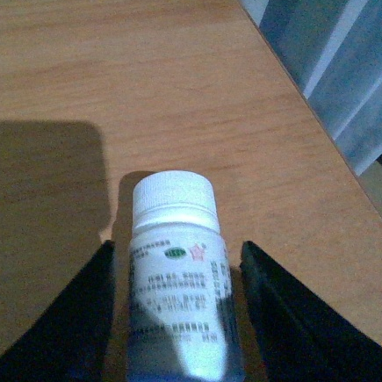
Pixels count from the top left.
lens-to-white medicine bottle near column 176, row 268 distance: 8.8 centimeters
